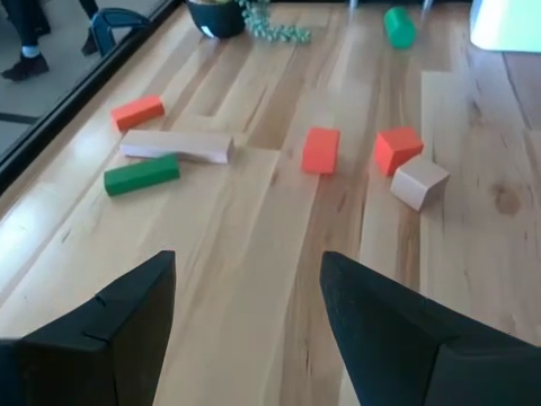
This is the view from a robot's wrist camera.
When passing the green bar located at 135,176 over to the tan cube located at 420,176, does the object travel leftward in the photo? no
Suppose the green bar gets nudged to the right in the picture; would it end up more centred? yes
